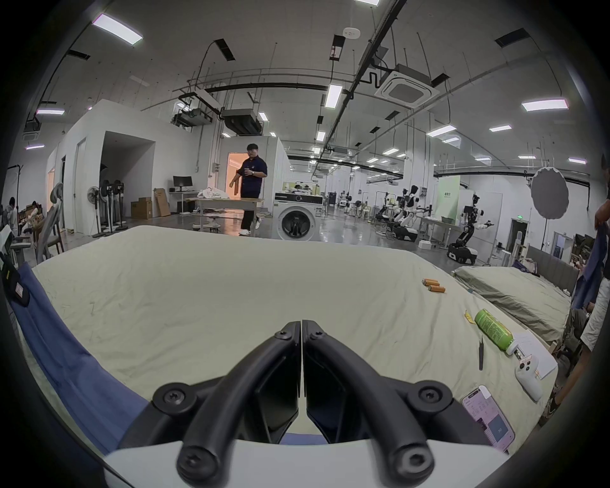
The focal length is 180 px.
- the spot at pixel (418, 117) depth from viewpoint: 5.257 metres
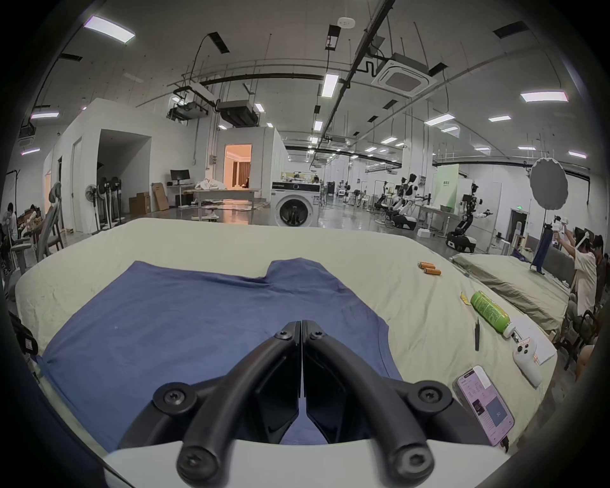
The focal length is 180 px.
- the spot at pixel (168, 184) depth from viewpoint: 4.714 metres
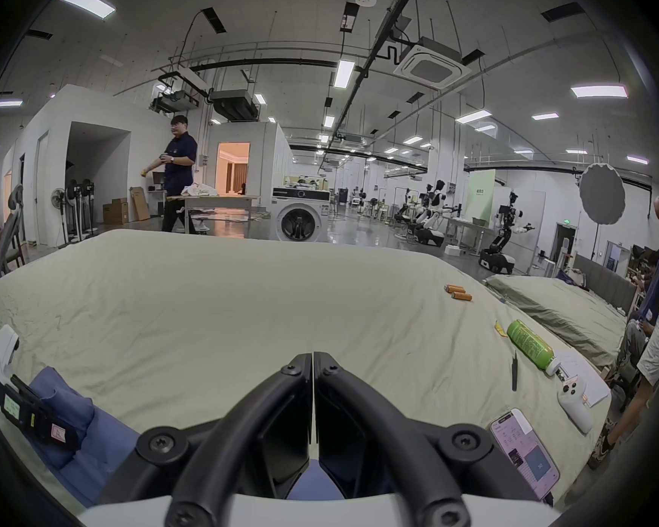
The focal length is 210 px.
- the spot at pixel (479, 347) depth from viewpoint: 0.373 metres
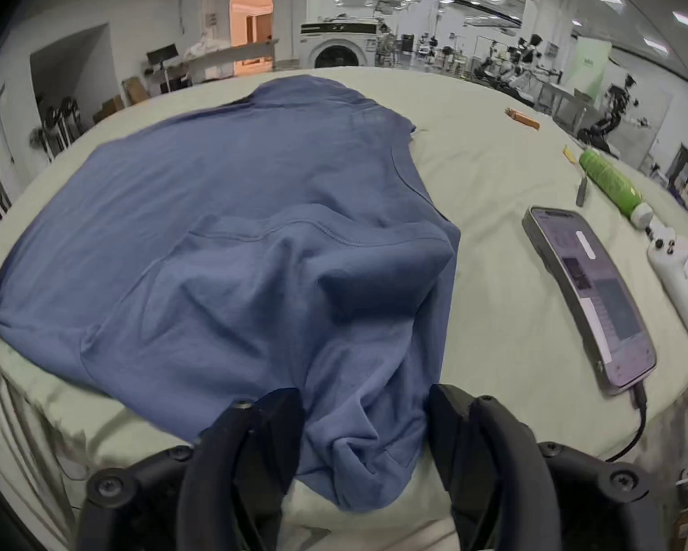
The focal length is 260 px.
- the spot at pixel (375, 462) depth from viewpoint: 0.090 metres
